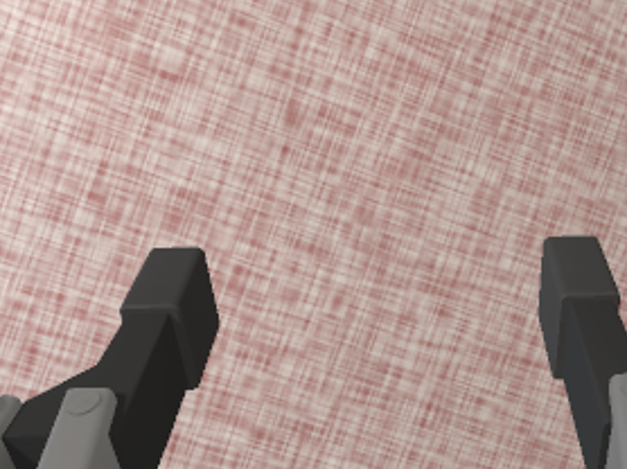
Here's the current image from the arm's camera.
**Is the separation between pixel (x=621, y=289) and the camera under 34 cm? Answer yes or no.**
no

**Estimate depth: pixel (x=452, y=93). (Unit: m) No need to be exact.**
approximately 0.47 m

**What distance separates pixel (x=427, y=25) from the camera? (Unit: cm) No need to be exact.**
approximately 47 cm

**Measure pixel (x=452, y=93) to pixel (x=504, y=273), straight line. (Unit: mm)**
approximately 130 mm

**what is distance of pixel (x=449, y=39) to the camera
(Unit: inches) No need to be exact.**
approximately 18 in

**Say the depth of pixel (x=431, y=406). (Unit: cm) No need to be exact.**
approximately 50 cm

